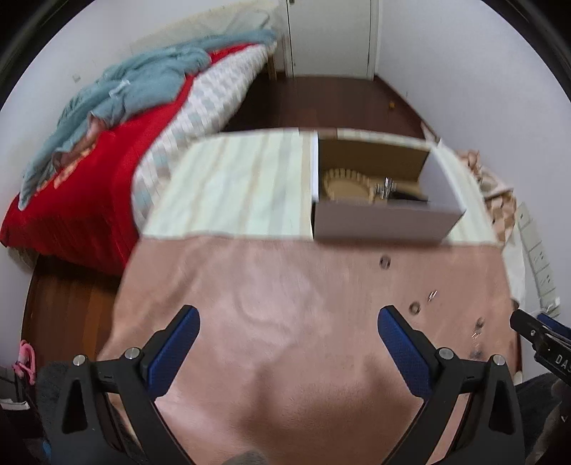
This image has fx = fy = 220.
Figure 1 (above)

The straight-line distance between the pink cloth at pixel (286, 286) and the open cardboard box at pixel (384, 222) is 0.127 m.
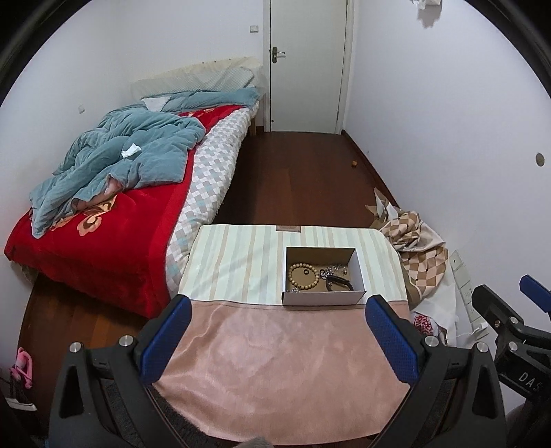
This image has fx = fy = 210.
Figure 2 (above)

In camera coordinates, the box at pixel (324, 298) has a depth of 0.427 m.
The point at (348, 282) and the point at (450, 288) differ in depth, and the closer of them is the point at (348, 282).
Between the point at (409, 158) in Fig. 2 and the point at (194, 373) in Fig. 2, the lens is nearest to the point at (194, 373) in Fig. 2.
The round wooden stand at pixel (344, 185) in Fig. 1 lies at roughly 0.299 m from the camera.
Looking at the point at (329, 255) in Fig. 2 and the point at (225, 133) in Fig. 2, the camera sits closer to the point at (329, 255) in Fig. 2.
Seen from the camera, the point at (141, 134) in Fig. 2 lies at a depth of 0.815 m.
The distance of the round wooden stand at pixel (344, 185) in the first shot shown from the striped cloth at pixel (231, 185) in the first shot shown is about 0.167 m.
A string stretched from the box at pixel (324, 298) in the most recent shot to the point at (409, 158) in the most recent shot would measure 1.158 m.
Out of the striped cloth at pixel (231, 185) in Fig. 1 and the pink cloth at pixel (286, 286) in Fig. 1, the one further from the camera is the striped cloth.
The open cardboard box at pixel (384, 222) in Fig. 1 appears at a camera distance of 0.218 m.
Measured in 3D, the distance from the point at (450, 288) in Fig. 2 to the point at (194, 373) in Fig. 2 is 1.039 m.
